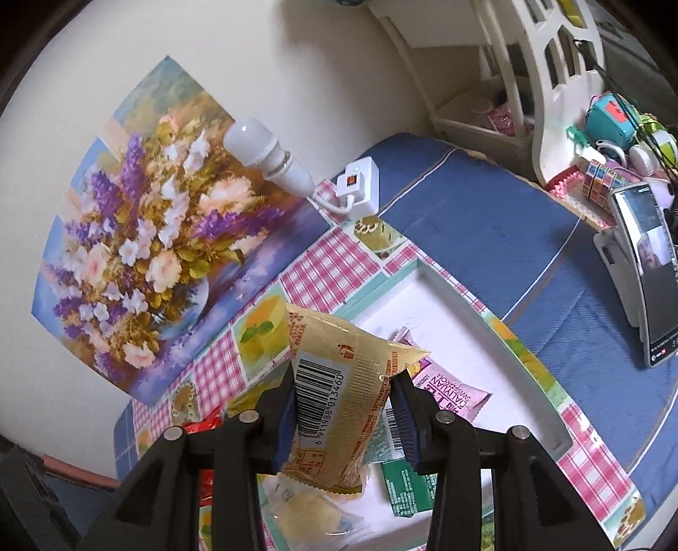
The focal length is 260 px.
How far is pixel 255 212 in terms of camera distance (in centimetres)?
34.6

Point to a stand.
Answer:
(621, 279)

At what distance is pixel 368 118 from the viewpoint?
0.41 metres

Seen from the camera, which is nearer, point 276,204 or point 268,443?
point 268,443

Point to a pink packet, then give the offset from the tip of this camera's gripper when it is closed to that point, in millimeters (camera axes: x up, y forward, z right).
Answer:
[445,394], offset (-35, 45, 75)

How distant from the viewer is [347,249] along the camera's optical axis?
0.35 metres

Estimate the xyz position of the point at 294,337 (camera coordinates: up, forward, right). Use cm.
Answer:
(-1.6, 10.1, -1.9)

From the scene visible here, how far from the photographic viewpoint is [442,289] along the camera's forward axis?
24.8 cm

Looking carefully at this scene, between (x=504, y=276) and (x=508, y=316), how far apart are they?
0.04 m

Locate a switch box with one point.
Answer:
(360,191)

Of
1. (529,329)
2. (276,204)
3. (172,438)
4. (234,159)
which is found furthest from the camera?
(276,204)

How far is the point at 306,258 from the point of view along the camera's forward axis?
388mm

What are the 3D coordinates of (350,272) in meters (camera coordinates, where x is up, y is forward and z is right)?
(0.033, 0.330, 0.009)

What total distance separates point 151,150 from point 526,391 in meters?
0.52

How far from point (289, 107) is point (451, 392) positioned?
0.46 metres

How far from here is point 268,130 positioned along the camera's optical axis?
186 mm

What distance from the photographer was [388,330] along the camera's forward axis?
26.6 cm

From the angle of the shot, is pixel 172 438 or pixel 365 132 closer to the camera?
pixel 172 438

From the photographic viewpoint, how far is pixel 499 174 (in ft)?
0.91

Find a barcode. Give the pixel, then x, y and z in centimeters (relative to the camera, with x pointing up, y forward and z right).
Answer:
(335, 403), at (-4.2, 9.9, -0.3)

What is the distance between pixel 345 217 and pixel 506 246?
0.24 metres
